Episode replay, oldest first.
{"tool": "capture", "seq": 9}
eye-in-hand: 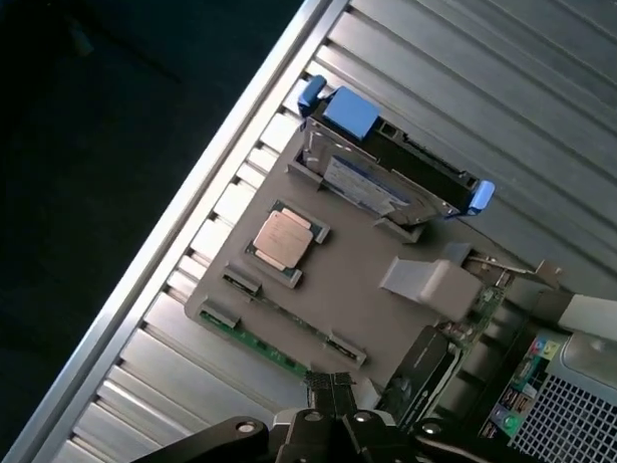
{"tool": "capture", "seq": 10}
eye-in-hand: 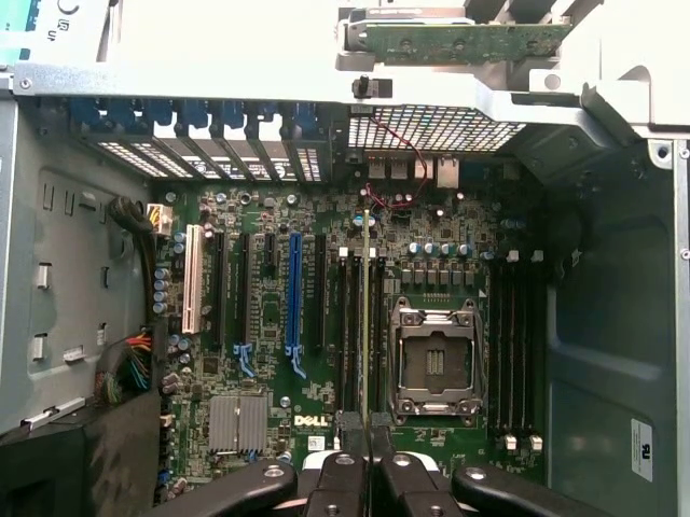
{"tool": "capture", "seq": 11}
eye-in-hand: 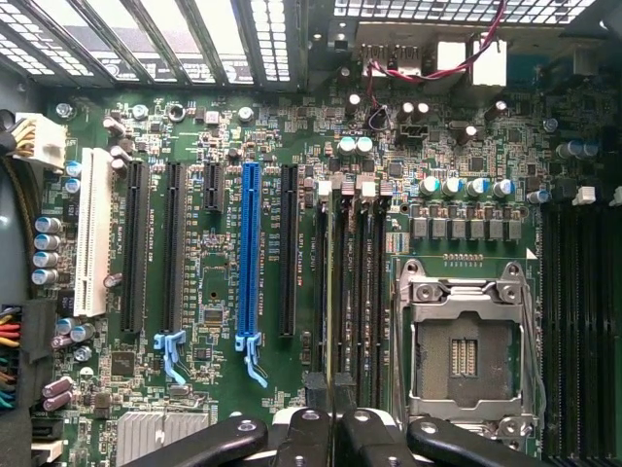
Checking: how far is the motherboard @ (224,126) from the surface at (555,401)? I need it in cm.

23.4cm

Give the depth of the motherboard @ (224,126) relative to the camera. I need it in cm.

21.2cm

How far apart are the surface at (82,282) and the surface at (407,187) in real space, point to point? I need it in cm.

17.8cm

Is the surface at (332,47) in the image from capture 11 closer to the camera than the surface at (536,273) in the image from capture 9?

Yes

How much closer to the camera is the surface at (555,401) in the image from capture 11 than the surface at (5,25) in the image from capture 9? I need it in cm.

104.0cm

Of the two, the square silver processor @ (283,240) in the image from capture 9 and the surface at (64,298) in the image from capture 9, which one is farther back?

The surface at (64,298) in the image from capture 9

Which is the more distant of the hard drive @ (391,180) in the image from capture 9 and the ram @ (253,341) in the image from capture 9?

The ram

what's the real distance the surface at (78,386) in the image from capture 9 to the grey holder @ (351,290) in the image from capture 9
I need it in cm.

26.7cm

